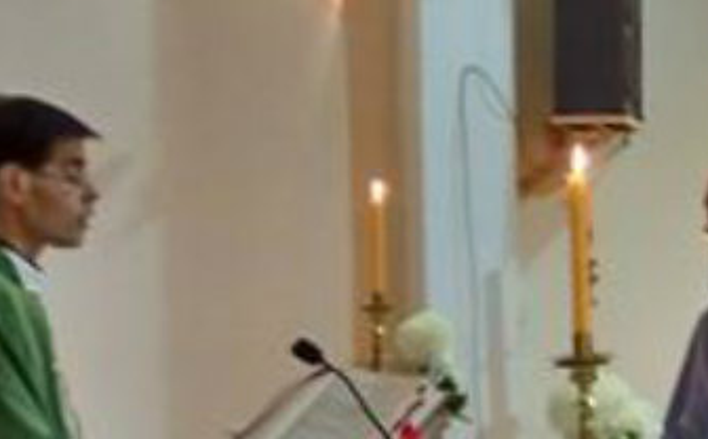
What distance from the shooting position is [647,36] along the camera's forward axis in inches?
221

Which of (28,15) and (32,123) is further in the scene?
(28,15)

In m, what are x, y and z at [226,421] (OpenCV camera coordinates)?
(-0.40, 0.64, 5.21)

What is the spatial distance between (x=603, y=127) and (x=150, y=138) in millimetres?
1459

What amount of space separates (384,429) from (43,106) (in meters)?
0.77

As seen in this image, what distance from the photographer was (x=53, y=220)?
233 centimetres

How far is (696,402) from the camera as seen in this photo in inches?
120

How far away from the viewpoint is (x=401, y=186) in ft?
17.2

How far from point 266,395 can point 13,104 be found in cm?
298

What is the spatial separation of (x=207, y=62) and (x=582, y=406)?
3308 mm

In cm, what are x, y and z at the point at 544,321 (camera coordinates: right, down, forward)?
(65, 35, 553)

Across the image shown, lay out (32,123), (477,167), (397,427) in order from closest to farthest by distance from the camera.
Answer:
(32,123)
(397,427)
(477,167)

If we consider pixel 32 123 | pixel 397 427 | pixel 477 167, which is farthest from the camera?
pixel 477 167

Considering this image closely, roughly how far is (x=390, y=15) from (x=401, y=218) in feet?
2.16

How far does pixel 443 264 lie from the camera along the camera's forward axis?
16.6ft

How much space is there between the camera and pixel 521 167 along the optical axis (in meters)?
5.46

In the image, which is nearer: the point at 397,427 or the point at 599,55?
the point at 397,427

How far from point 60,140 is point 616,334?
3.58 metres

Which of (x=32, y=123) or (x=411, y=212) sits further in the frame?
(x=411, y=212)

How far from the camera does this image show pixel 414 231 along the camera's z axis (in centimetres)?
514

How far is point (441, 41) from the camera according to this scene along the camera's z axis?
5063mm

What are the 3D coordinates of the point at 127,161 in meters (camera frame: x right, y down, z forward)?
(-0.69, -0.18, 5.14)

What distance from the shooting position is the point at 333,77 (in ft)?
17.3
